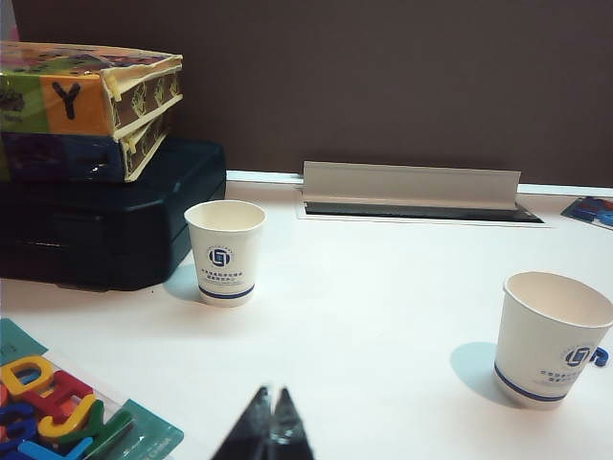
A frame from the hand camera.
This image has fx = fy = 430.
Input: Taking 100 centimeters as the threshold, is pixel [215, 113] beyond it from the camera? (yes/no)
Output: No.
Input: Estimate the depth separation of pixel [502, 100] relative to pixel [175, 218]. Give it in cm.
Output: 27.2
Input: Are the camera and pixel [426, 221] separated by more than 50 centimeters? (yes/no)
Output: Yes.
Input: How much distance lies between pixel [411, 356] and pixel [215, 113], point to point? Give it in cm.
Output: 49.0
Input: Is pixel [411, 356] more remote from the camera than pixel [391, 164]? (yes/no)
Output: No.
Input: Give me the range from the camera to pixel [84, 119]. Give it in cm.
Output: 37.7
